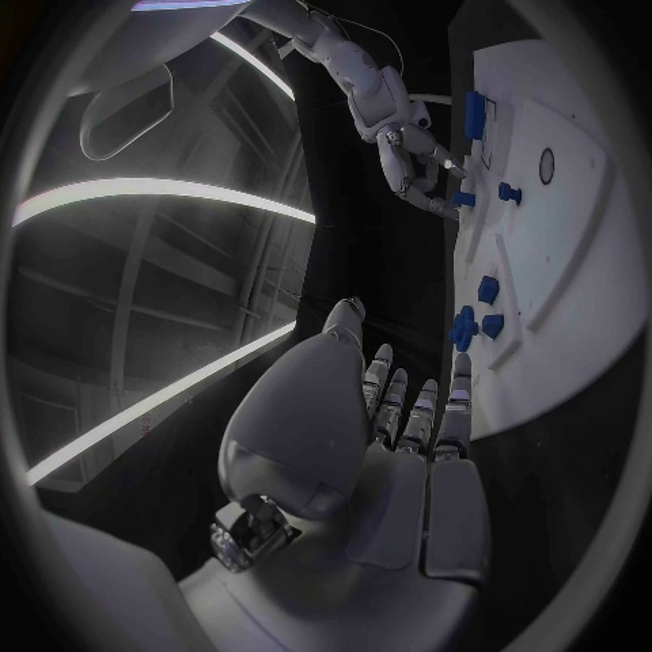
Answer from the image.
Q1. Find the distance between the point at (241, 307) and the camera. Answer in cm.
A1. 229.3 cm

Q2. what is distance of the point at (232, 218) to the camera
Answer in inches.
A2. 80.5 in

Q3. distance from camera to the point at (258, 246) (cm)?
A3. 222.7 cm

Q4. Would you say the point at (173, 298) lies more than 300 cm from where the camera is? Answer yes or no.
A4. No

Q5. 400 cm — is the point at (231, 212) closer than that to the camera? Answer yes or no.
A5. Yes

